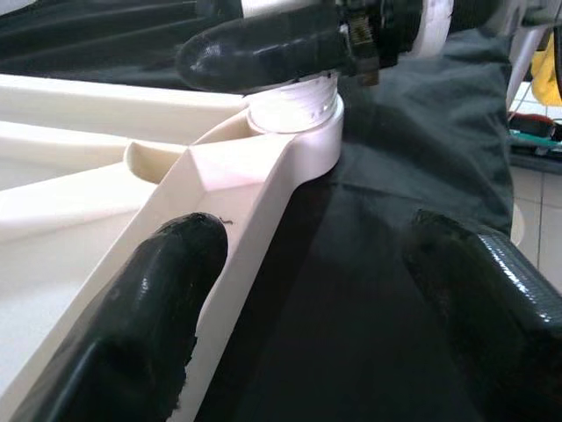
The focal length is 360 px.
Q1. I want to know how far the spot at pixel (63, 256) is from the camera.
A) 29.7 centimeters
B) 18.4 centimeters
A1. B

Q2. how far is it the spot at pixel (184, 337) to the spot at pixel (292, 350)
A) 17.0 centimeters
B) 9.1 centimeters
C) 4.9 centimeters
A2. B

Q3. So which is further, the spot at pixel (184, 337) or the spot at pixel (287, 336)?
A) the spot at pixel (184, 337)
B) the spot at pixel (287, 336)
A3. B

